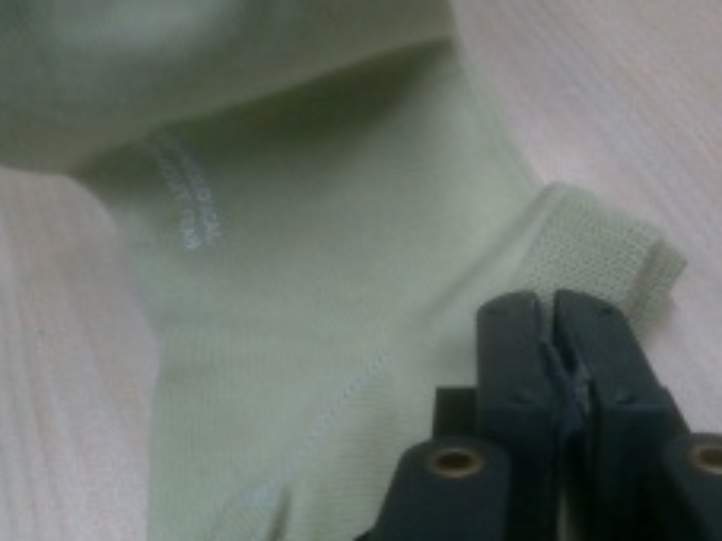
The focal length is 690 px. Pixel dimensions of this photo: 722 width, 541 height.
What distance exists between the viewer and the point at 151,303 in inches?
5.50

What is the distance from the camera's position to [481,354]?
81 millimetres

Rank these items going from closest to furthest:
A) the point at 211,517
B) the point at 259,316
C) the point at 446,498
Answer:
the point at 446,498, the point at 211,517, the point at 259,316

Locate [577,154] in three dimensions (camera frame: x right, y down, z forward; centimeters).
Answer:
(4.4, -2.4, 13.6)

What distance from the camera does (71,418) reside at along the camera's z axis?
141 millimetres

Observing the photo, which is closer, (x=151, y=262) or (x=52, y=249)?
(x=151, y=262)

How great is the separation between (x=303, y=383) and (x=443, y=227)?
3.7cm

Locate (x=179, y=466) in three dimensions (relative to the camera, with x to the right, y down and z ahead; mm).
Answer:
(-31, 34, 126)

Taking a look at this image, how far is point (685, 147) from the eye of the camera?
0.13m

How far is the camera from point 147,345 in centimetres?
14.3

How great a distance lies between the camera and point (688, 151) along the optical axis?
13.0 cm

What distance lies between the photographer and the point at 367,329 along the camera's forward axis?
0.12m

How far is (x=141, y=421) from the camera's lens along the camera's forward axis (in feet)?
0.45

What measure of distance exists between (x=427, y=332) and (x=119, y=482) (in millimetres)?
65

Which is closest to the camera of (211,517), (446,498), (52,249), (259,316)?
(446,498)

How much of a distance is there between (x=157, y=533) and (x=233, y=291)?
1.68 inches

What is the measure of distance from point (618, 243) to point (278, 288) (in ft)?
0.20

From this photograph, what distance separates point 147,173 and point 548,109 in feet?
0.26

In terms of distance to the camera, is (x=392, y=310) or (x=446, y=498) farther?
(x=392, y=310)

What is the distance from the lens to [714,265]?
11.8cm

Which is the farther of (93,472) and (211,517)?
(93,472)

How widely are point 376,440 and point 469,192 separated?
0.05m

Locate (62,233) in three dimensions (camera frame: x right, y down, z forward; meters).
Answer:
(-0.063, -0.008, 0.163)
